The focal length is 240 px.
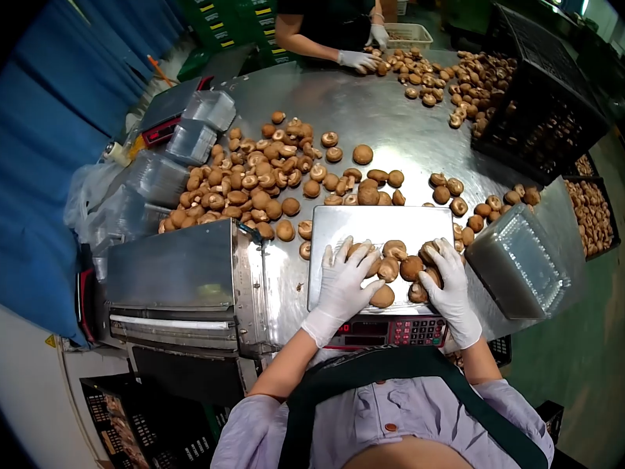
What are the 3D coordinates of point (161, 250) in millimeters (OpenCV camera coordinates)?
(-355, 35, 483)

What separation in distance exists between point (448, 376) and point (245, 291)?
40.3cm

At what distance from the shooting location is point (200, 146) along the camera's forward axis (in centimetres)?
67.5

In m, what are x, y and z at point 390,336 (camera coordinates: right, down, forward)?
(0.163, 0.215, 0.454)

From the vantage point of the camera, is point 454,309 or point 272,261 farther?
point 272,261

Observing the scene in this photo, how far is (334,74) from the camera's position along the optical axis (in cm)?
73.8

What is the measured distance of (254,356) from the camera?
44.4 cm

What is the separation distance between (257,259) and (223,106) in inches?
20.64

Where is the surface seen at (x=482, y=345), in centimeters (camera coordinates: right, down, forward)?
(30.1, 19.8, 31.4)

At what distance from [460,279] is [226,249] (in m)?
0.441

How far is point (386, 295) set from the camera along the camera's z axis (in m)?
0.395

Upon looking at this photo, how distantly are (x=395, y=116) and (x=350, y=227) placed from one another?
43.0 cm

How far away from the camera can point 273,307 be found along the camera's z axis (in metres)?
0.574

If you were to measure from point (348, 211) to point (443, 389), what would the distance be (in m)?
0.378

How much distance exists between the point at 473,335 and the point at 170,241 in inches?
25.65

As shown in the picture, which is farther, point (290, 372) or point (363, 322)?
point (363, 322)

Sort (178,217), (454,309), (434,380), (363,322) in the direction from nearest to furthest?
(434,380), (454,309), (363,322), (178,217)

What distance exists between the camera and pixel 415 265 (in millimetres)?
399

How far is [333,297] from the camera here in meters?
0.369

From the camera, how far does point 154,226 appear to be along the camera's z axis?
61.8 cm

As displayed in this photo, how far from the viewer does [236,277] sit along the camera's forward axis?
0.452 metres

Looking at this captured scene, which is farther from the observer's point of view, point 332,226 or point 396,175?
point 396,175

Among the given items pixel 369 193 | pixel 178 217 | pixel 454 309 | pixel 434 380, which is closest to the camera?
pixel 434 380
